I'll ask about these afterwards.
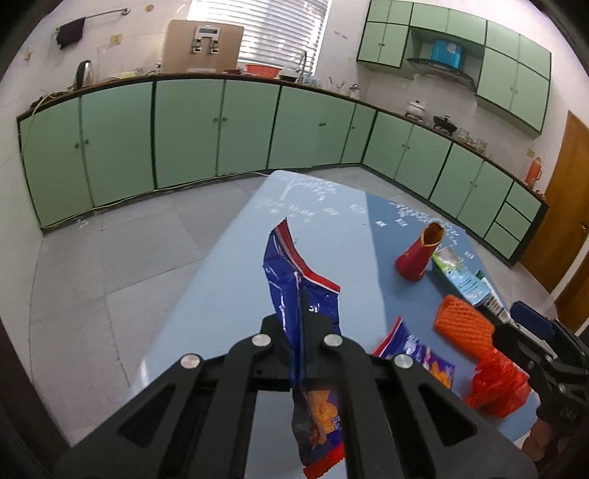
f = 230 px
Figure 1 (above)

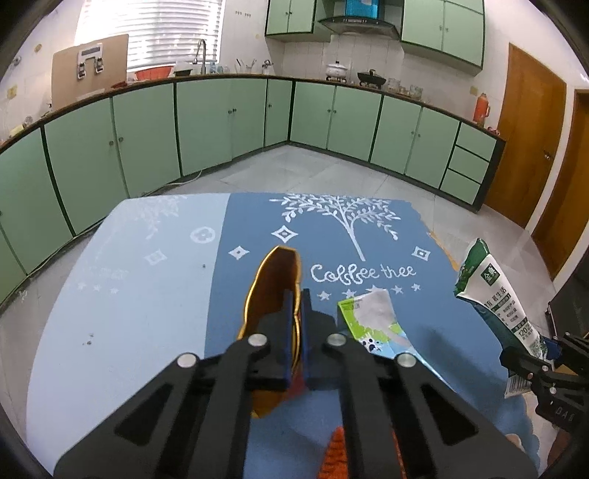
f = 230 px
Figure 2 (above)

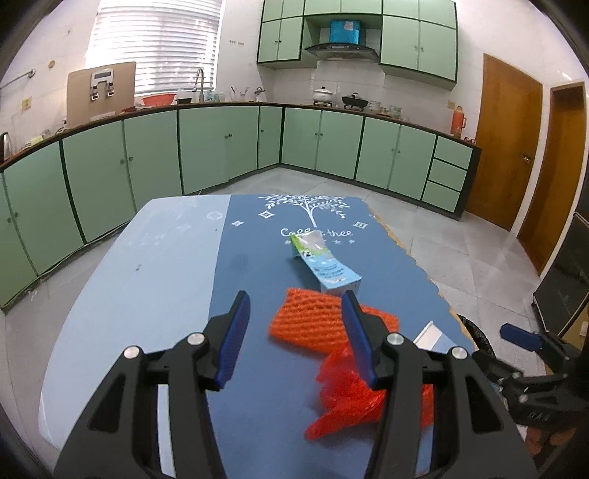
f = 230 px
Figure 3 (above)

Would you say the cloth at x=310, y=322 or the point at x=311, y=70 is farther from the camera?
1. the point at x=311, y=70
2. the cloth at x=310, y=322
1. the point at x=311, y=70
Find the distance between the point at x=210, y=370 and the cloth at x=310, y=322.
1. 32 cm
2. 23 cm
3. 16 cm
3. 16 cm
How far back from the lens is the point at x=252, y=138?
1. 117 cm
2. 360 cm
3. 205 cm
3. 205 cm
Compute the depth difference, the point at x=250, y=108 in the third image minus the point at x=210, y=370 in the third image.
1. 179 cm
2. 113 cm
1. 179 cm
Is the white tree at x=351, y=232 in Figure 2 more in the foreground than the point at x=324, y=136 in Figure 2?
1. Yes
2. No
1. Yes
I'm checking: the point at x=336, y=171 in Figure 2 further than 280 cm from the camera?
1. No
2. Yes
1. No
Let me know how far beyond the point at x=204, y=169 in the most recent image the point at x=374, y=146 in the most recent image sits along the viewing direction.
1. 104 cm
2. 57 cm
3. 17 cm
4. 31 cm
4. 31 cm
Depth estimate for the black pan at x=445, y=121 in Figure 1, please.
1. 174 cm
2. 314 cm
1. 174 cm
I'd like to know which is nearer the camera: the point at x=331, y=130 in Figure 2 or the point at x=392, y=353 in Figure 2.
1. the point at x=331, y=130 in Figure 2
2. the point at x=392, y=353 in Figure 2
2. the point at x=392, y=353 in Figure 2
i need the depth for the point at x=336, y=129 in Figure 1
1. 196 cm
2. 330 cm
1. 196 cm
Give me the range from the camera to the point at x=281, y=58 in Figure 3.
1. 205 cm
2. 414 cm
1. 205 cm
